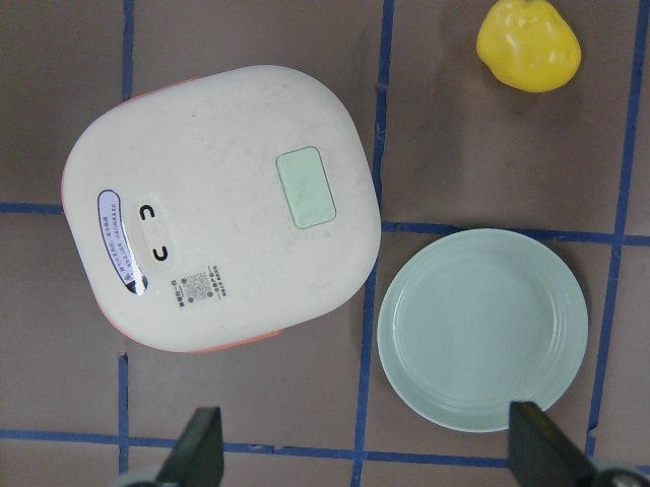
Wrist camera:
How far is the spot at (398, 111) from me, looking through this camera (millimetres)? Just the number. 449
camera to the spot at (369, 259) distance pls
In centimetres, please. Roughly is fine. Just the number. 29
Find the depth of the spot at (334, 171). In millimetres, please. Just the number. 275
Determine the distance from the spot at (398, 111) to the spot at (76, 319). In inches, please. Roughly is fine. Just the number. 15
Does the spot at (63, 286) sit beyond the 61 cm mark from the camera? No.
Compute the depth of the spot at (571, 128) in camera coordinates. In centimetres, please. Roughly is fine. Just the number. 45
